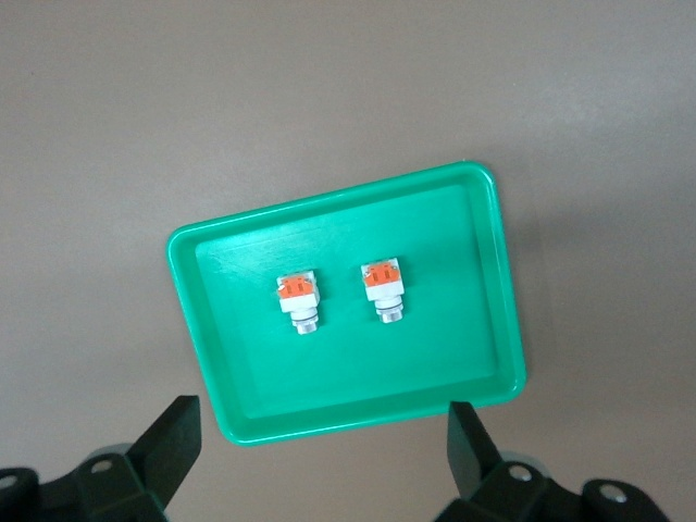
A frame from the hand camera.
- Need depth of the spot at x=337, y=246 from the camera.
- 44.4 cm.
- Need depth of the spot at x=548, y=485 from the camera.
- 10.2 cm.
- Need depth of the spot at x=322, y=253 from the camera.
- 44.6 cm.
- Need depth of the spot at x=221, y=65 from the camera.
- 41.6 cm.
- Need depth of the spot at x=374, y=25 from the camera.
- 40.3 cm.
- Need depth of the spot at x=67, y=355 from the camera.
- 48.2 cm.
